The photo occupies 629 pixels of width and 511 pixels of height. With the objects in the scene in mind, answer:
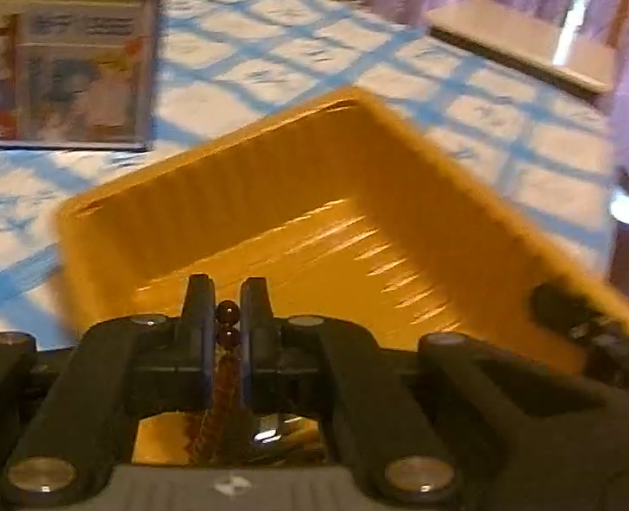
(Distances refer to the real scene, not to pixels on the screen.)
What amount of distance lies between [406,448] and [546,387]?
0.026 m

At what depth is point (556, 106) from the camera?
0.742 metres

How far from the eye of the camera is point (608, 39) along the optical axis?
132.7 cm

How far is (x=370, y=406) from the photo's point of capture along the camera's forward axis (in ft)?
0.263

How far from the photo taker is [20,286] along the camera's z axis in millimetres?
353

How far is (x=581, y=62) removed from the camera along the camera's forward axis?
116.4cm

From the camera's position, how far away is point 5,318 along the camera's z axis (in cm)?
33.1

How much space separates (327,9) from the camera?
880mm

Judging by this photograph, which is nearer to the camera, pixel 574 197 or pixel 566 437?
pixel 566 437

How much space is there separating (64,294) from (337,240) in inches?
6.61

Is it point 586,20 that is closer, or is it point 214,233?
point 214,233

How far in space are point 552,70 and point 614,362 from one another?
3.310 ft

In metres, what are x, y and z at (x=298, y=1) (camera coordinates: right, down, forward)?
(-0.018, -0.369, 0.888)

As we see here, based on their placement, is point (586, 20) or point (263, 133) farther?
point (586, 20)

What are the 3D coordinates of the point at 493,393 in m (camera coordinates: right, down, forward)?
(0.024, 0.019, 0.083)

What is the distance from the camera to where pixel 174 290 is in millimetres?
379

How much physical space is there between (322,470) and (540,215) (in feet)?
1.669
